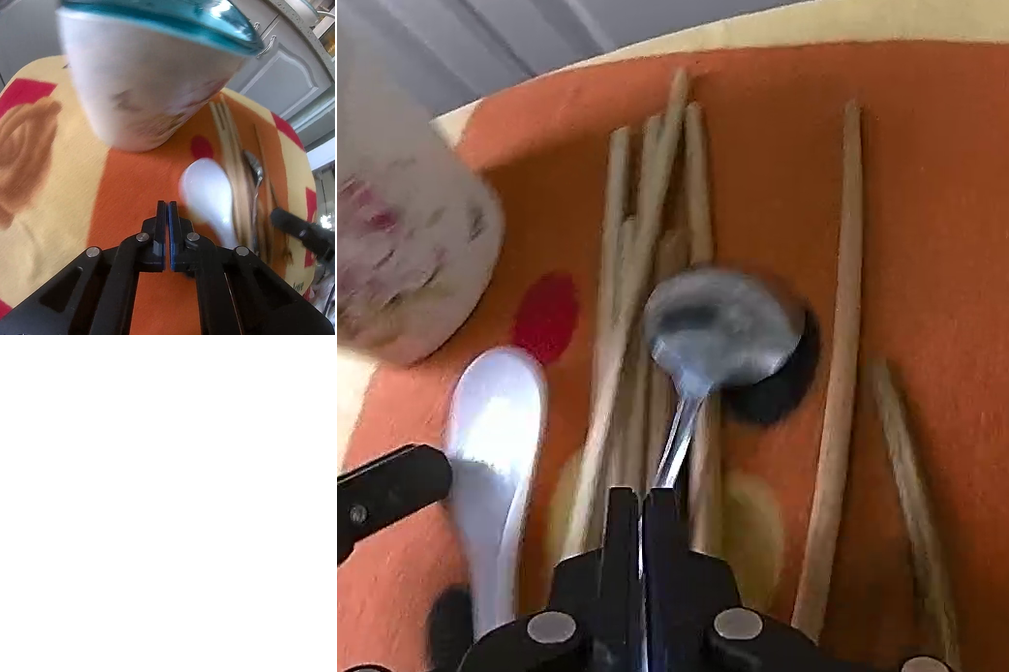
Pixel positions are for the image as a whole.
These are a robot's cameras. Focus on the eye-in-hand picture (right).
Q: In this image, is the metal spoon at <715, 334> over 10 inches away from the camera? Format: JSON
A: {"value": false}
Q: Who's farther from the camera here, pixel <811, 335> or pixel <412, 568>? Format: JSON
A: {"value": "pixel <412, 568>"}
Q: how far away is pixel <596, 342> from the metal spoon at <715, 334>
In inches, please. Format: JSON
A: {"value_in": 1.8}
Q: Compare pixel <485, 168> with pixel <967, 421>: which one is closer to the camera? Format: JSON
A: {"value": "pixel <967, 421>"}
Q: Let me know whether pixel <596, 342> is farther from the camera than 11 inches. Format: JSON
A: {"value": false}
